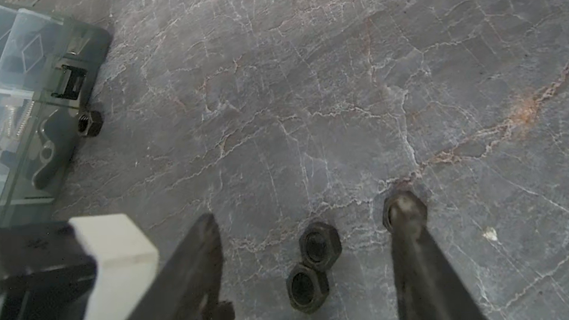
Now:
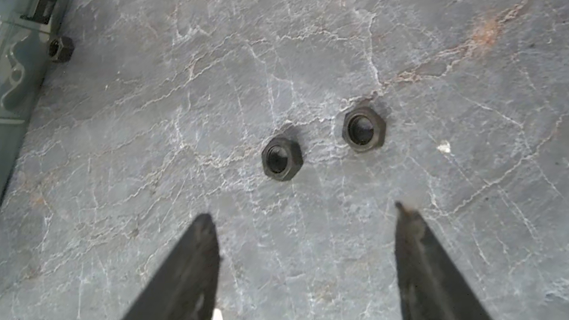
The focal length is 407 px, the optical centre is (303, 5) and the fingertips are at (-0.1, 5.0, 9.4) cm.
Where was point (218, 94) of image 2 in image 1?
[250, 173]
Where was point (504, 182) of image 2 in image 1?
[558, 275]
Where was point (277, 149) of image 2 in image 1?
[315, 236]
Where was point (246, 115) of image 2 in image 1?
[280, 195]
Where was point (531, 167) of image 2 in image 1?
out of view
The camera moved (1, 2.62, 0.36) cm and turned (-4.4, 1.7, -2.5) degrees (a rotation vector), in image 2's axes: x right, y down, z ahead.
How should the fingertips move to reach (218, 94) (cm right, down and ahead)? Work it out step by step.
Match in image 1: (250, 173)
Lens distortion: small, but non-square pixels can throw off triangulation
Depth by eye ≈ 27.7 cm
Right of the camera ≈ -5.8 cm
Down from the camera ≈ 5.7 cm
Offset = (right, down, depth) − fingertips = (-5.8, 5.7, 27.7) − (-0.1, 5.0, 9.4) = (-5.7, 0.7, 18.3) cm
Is that point where the fingertips would close? no
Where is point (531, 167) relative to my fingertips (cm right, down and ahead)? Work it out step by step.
Match in image 1: out of view, so can't triangulate
Depth by eye ≈ 18.8 cm
Right of the camera ≈ 10.5 cm
Down from the camera ≈ 7.0 cm
Offset = (right, down, depth) − fingertips = (10.5, 7.0, 18.8) − (-0.1, 5.0, 9.4) = (10.6, 2.0, 9.4) cm
Is that point where the fingertips would close? no
